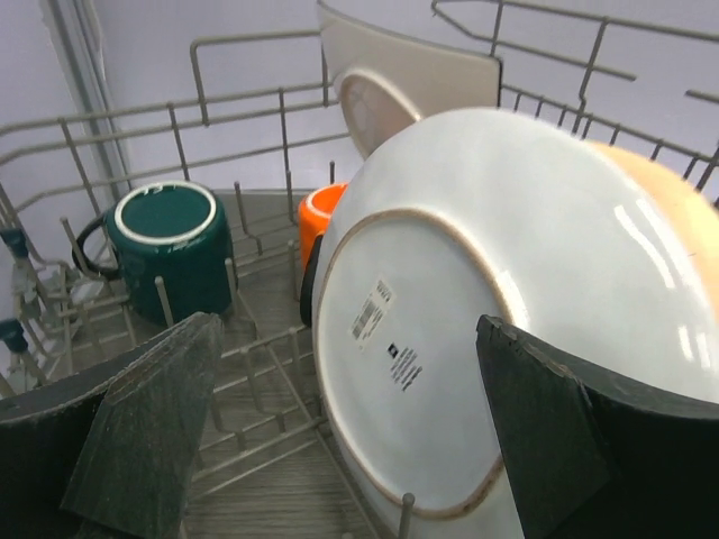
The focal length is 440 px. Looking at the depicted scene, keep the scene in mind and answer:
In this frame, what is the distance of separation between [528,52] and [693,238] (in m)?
0.43

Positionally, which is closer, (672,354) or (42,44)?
(672,354)

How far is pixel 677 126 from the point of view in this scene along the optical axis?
58.0 centimetres

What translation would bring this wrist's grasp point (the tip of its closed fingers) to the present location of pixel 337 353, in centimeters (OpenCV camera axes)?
(-0.8, 2.3, 7.4)

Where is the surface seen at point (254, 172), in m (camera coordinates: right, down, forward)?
(-0.140, -0.132, 0.584)

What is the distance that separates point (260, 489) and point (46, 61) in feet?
1.47

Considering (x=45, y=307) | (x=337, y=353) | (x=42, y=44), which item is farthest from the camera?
(x=42, y=44)

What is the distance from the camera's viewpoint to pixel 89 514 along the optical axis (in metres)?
0.08

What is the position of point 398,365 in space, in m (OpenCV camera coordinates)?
(0.016, 0.040, 0.189)

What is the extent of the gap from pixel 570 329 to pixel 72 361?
343 mm

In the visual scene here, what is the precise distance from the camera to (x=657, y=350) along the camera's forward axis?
122 mm

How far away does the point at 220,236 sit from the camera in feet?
1.05

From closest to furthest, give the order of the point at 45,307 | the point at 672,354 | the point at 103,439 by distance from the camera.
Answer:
the point at 103,439, the point at 672,354, the point at 45,307

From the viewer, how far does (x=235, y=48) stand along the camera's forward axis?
1.637 feet

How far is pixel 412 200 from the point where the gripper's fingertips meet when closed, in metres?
0.06

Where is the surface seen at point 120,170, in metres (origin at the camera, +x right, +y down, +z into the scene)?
(-0.309, -0.131, 0.564)

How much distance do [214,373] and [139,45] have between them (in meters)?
0.49

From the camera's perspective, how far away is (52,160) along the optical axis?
1.418 feet

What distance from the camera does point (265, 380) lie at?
1.098 ft

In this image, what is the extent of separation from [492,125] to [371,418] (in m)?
0.14

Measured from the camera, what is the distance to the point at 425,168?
181 millimetres

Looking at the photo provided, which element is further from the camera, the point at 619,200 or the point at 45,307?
the point at 45,307

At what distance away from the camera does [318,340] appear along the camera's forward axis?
234 millimetres

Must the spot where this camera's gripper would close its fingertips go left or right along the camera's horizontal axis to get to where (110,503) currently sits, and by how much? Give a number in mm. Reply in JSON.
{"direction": "left", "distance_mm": 44}

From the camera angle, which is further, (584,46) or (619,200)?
(584,46)

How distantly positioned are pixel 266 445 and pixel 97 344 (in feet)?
0.53

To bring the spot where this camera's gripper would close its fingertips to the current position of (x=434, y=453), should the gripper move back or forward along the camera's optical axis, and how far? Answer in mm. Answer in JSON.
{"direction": "forward", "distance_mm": 23}
